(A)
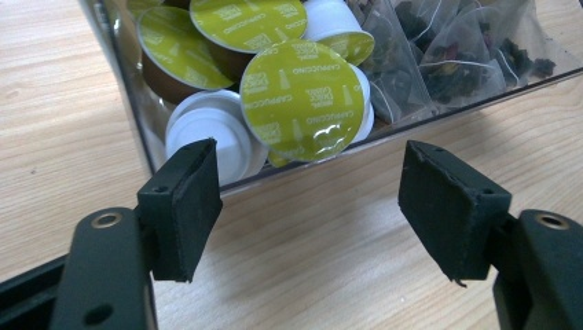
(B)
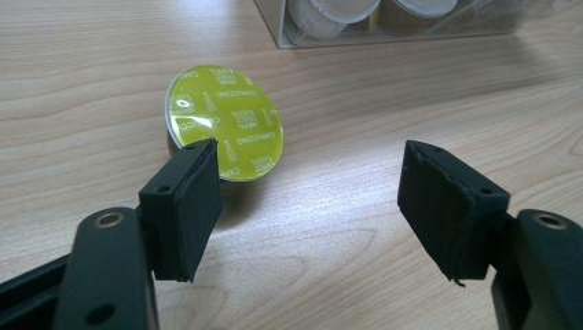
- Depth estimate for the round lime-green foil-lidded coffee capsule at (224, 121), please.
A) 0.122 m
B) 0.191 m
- A
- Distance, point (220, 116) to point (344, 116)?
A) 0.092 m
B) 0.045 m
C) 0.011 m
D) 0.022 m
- A
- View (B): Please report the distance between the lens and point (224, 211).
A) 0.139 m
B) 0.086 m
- A
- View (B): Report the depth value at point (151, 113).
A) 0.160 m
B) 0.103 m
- A
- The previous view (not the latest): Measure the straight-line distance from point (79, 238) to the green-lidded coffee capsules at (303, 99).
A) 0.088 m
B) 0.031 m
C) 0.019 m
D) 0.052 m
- A
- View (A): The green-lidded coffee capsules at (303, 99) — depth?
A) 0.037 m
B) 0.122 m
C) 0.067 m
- B
